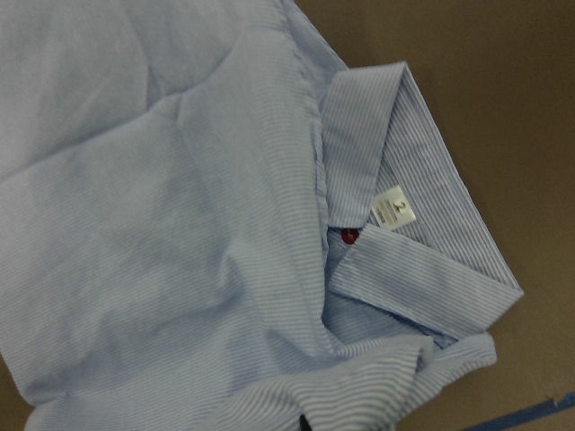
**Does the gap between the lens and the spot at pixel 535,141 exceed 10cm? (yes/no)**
yes

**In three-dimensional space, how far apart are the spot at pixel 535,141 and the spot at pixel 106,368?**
approximately 33.5cm

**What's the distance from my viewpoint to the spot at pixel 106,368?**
approximately 30.6cm

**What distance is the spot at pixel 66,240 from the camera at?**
approximately 30.5cm

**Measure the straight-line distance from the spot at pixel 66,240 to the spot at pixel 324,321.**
approximately 19.6cm

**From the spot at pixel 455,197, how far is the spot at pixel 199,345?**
approximately 20.0cm

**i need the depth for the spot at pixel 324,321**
approximately 27.6cm

